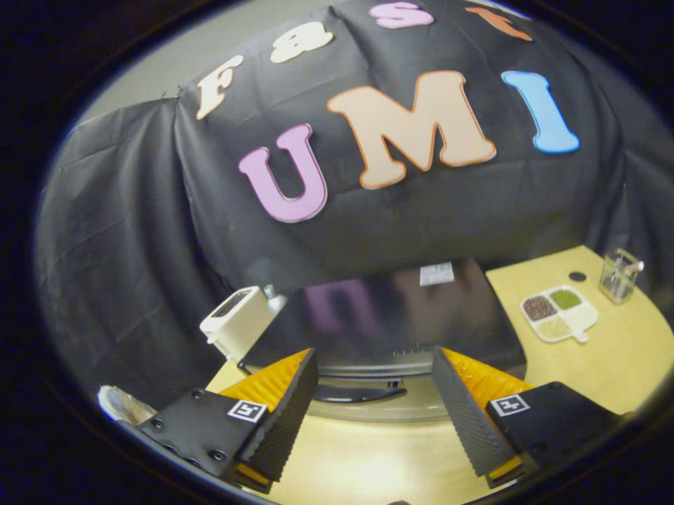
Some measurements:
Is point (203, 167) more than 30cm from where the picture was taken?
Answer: Yes.
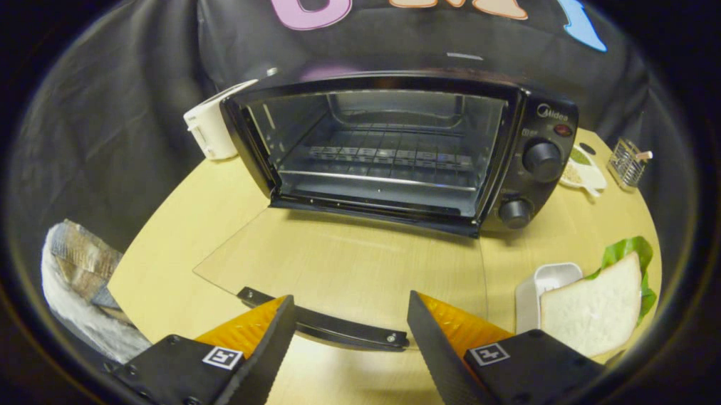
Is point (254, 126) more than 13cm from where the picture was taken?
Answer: Yes.
